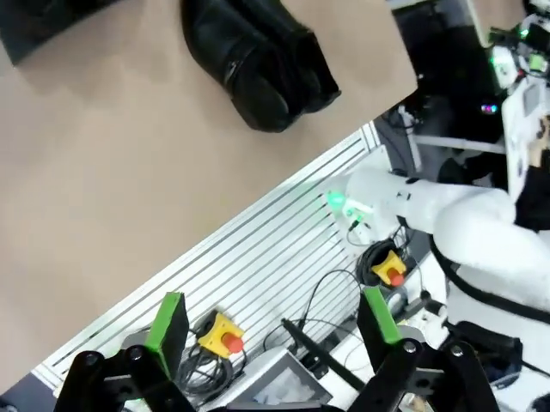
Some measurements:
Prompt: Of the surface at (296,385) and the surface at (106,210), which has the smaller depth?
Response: The surface at (106,210) sits closer.

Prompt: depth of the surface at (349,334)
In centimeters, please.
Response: The surface at (349,334) sits about 87.4 cm away.

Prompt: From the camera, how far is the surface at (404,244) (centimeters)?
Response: About 93.8 cm from the camera.

